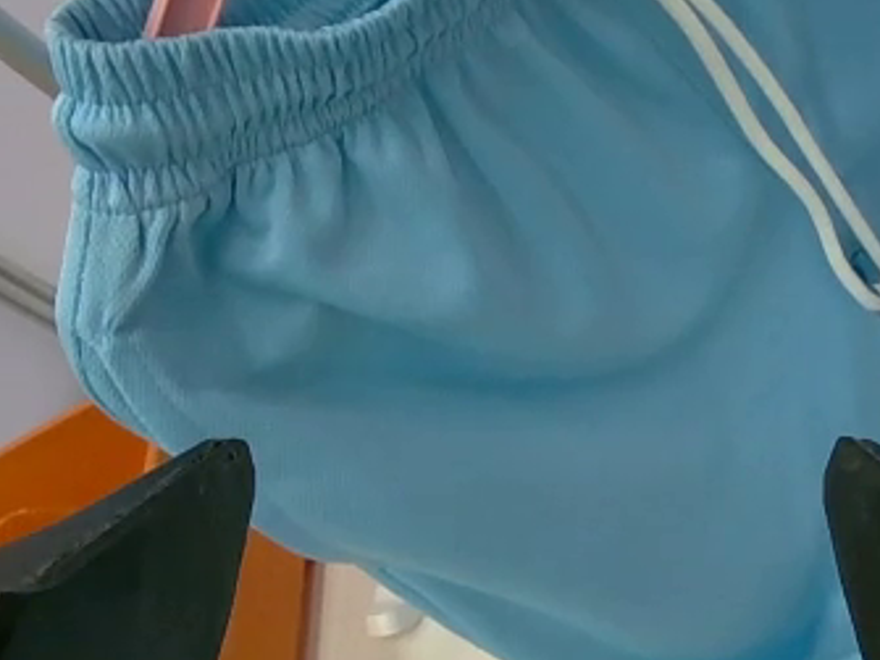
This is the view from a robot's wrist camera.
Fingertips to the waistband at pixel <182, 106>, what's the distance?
approx. 15.3 centimeters

